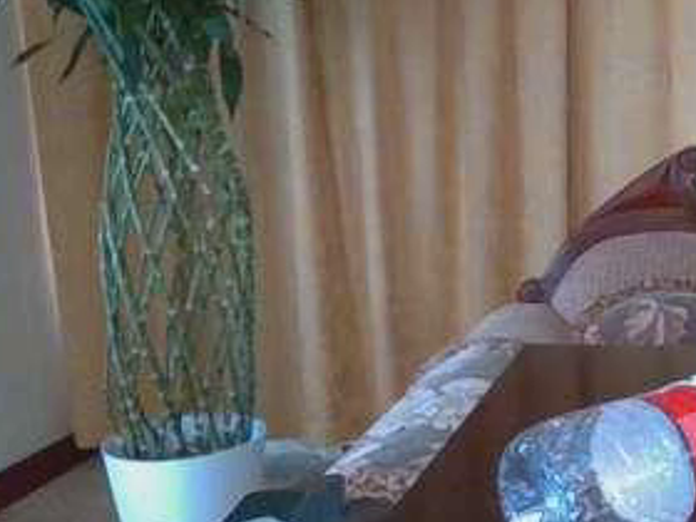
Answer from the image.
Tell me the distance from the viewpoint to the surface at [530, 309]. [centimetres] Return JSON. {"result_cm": 185.5}
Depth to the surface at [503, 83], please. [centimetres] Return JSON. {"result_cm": 243.5}
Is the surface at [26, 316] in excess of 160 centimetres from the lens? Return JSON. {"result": true}
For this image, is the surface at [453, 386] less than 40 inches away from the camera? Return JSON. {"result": false}
